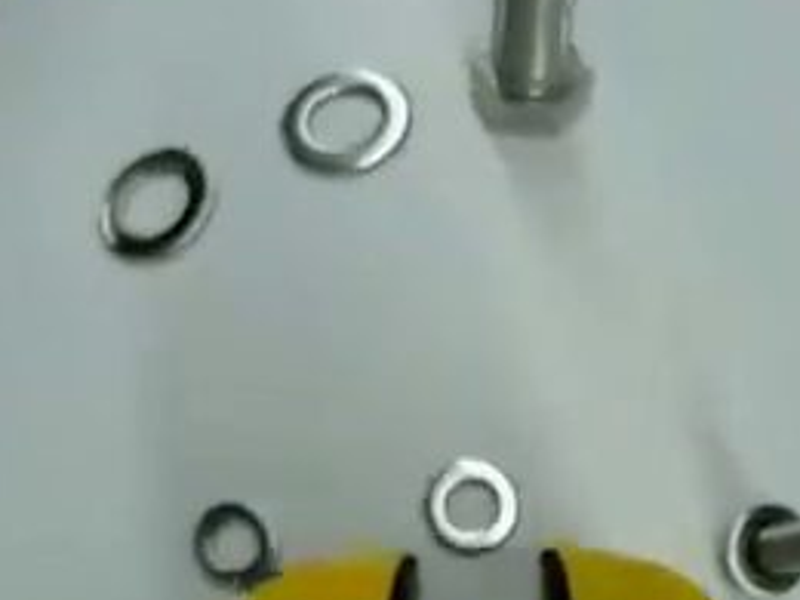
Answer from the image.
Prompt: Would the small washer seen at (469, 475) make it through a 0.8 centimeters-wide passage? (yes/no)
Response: no

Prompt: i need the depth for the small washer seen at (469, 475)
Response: Depth: 13.1 centimeters.

